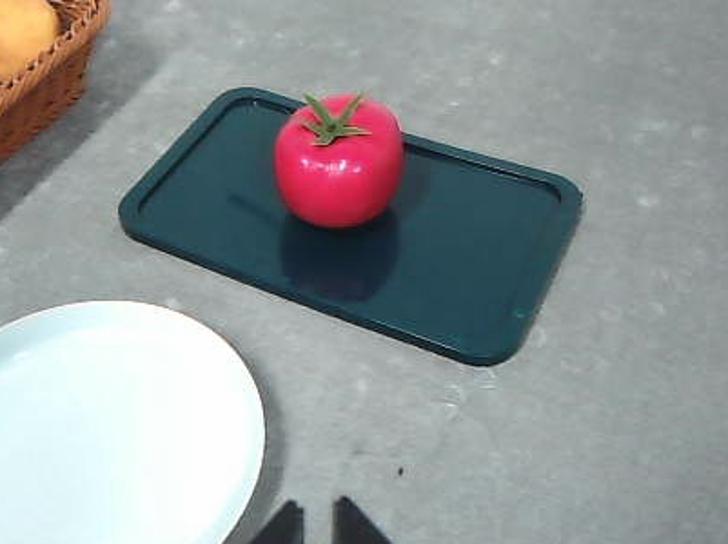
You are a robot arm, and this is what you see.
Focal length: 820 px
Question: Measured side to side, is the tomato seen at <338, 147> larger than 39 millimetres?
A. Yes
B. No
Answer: A

